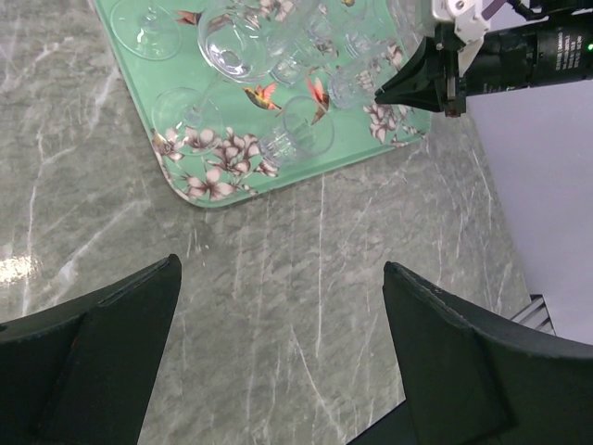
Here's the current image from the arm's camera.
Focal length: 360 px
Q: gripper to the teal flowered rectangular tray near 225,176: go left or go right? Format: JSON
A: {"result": "left"}
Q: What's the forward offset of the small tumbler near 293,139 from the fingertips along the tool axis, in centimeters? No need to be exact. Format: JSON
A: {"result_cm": 28}
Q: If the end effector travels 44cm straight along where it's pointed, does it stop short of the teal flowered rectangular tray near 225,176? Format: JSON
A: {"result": false}
